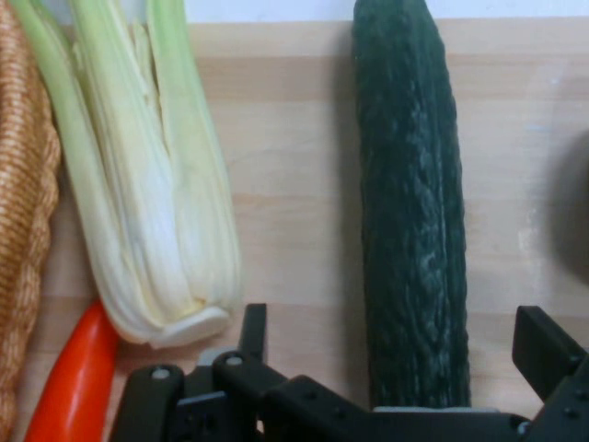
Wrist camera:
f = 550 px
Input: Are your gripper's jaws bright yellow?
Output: No, my gripper's jaws are black.
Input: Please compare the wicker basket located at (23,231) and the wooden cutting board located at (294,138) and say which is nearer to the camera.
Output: the wicker basket
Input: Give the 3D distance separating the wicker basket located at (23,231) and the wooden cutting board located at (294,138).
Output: 120 mm
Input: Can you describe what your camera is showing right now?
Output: I see a cucumber, a pale green stalked vegetable and part of a shiny orange-red item on a light wooden surface, with a woven edge on the left and my black gripper at the bottom.
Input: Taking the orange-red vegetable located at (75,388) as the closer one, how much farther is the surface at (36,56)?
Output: 42 mm
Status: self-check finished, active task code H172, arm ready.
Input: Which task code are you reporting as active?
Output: The active task code is H172.
